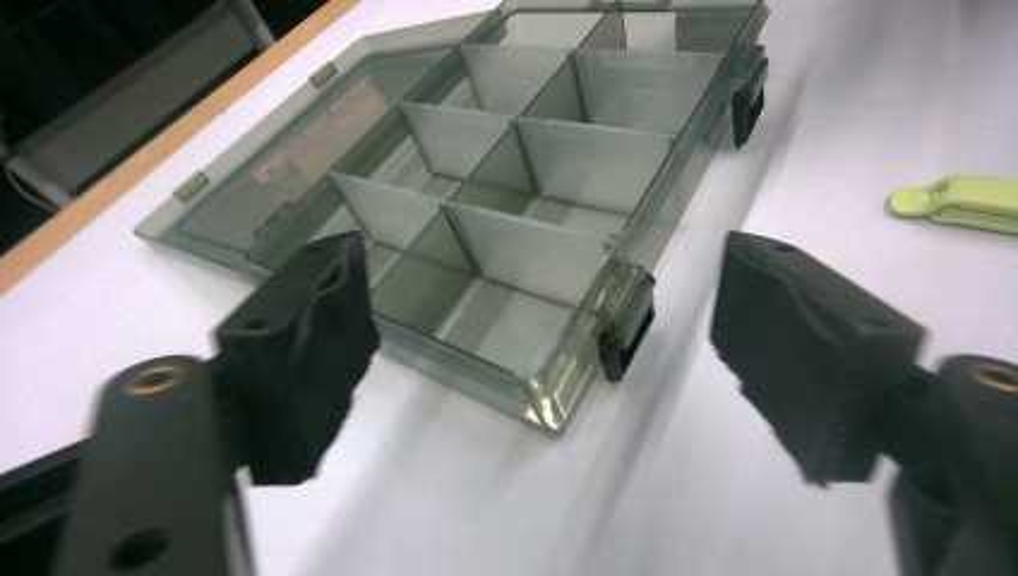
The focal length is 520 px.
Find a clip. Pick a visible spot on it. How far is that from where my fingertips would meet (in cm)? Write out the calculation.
Where the fingertips would meet: pixel (555, 297), depth ≈ 11.2 cm
Clip: pixel (959, 202), depth ≈ 16.4 cm
Ahead = object depth − fingertip depth = 16.4 − 11.2 = 5.2 cm
Right of the fingertips ≈ 13.3 cm
Down from the fingertips ≈ -2.9 cm
Straight-line distance = √(ahead² + right² + down²) = √(5.2² + 13.3² + (-2.9)²) = 14.6 cm
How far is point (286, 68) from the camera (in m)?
0.40
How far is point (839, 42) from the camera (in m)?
0.25
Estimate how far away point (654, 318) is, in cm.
17.0
